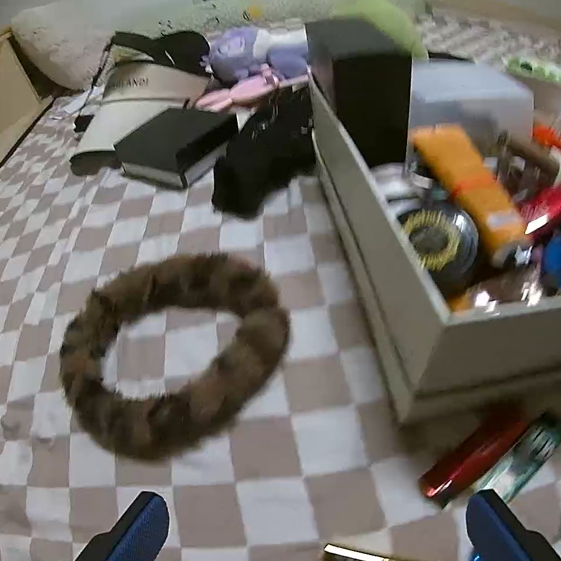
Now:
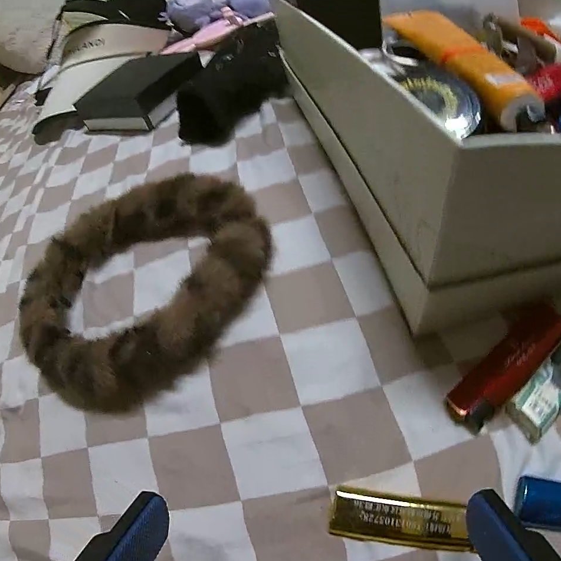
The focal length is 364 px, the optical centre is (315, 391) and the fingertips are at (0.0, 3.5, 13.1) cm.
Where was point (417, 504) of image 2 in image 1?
[389, 560]
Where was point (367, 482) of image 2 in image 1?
[350, 540]
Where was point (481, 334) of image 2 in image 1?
[456, 426]
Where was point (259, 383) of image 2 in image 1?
[269, 453]
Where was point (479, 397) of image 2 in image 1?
[448, 479]
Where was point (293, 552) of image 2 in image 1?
out of view
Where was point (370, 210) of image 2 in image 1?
[375, 311]
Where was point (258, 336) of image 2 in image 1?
[272, 413]
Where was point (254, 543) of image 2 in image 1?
out of view
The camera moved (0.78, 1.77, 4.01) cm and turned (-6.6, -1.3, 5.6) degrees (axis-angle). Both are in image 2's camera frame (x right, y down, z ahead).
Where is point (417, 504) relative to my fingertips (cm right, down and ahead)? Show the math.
Match in image 1: (389, 560)
Lens distortion: too large to triangulate
Depth by eye ~ 14.2 cm
Right of the camera ~ 4.3 cm
Down from the camera ~ 4.7 cm
From the fingertips = (right, down, depth) - fingertips = (4.3, 4.7, 14.2) - (0.0, 3.5, 13.1) = (4.3, 1.2, 1.1) cm
Between the fingers? maybe
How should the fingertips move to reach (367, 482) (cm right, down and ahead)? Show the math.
Match in image 1: (350, 540)
Lens distortion: small
Without the rotation = (350, 540) rotated by (6.6, 1.3, -5.6) degrees = (369, 489)
Parallax in y = 489 - 482 = 7 px, too small to triangulate
Depth by eye ~ 15.2 cm
Right of the camera = (x - centre x) * depth / focal length = (367 - 315) * 15.2 / 364 = 2.2 cm
Down from the camera = (y - centre y) * depth / focal length = (482 - 391) * 15.2 / 364 = 3.8 cm
From the fingertips = (right, down, depth) - fingertips = (2.2, 3.8, 15.2) - (0.0, 3.5, 13.1) = (2.2, 0.3, 2.1) cm
Between the fingers? no
